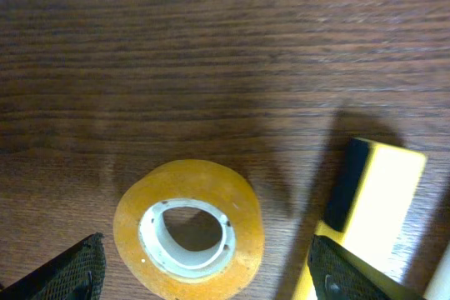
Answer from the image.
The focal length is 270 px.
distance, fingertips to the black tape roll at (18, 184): no black tape roll in view
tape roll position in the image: (187, 180)
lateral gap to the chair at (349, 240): not in the image
